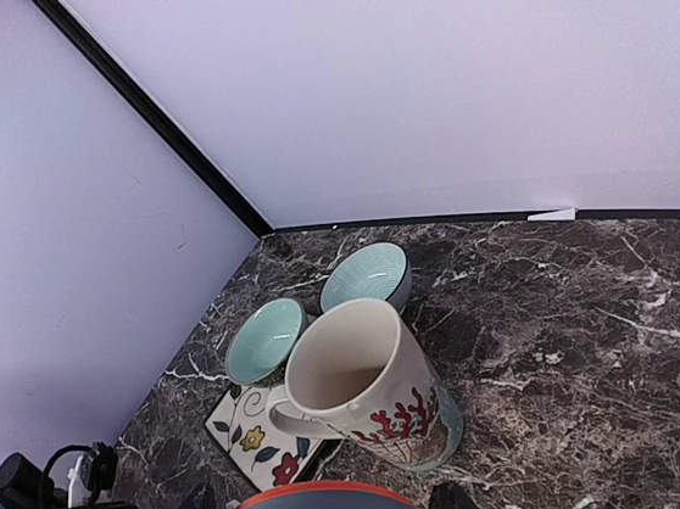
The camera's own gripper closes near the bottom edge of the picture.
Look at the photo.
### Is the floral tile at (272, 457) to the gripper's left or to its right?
left

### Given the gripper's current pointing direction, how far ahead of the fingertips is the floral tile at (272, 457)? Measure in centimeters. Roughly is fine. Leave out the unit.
25

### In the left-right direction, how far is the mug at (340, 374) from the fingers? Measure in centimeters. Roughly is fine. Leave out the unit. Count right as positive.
1

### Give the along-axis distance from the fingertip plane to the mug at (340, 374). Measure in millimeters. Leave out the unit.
206

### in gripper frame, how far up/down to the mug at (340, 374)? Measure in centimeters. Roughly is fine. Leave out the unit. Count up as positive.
-11

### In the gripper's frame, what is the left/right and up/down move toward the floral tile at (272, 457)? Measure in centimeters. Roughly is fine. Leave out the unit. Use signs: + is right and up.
-6, -26

